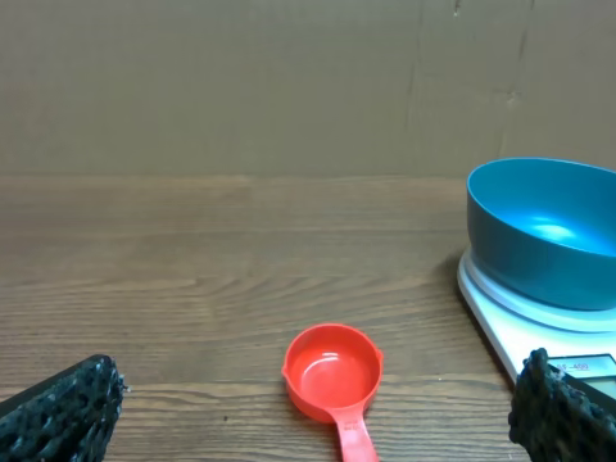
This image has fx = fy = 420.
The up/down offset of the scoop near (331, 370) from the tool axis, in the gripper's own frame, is 0.144 m down.
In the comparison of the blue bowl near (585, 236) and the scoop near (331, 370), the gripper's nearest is the scoop.
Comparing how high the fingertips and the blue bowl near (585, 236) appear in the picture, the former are lower.
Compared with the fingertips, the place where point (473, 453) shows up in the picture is lower.
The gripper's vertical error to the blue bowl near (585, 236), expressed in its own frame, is 0.103 m down.
